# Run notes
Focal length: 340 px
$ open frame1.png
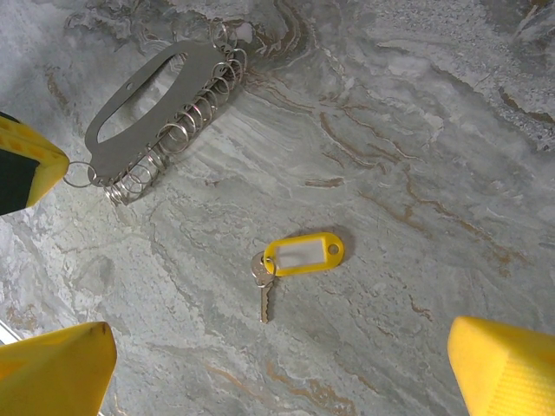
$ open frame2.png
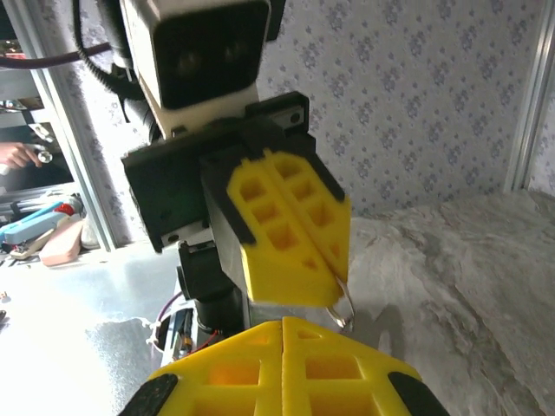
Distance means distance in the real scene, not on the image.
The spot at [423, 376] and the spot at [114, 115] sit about 0.69 m from each other.
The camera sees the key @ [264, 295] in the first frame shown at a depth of 0.20 m.
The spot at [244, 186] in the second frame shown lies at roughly 0.14 m from the camera.
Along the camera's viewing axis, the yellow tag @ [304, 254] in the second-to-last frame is 0.20 m out.
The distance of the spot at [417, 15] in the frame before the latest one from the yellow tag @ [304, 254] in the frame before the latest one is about 0.17 m.
